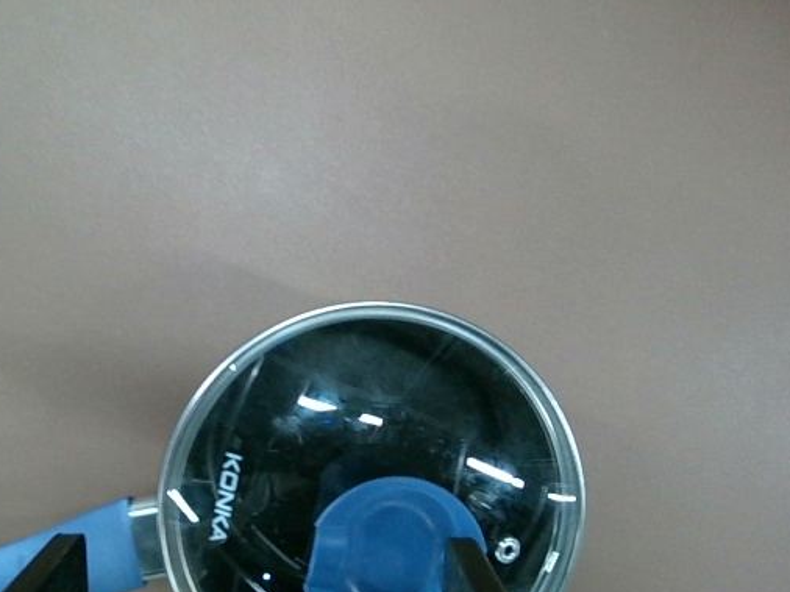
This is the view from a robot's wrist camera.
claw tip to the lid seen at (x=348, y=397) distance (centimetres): 9
